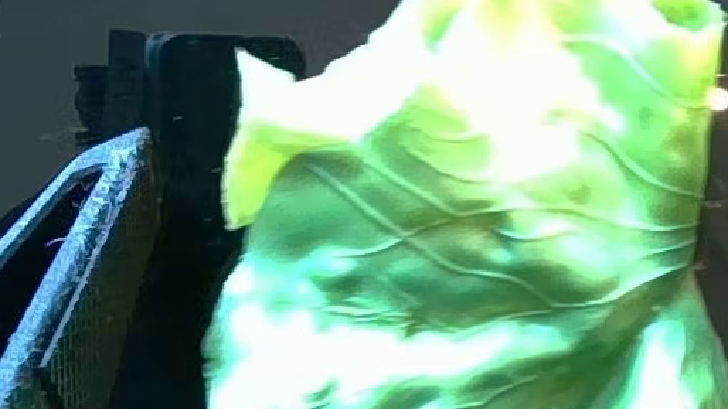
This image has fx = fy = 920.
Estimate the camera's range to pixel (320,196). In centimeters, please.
About 10.8 cm from the camera.
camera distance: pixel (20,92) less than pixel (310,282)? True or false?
False.
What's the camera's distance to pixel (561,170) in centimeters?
Around 10.9 cm.
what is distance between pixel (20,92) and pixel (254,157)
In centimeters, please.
Just about 10.4 cm.
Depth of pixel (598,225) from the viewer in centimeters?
Close to 10.9 cm.
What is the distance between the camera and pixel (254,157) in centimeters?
It's 11.1 cm away.
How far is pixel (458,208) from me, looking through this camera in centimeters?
Looks like 10.6 cm.
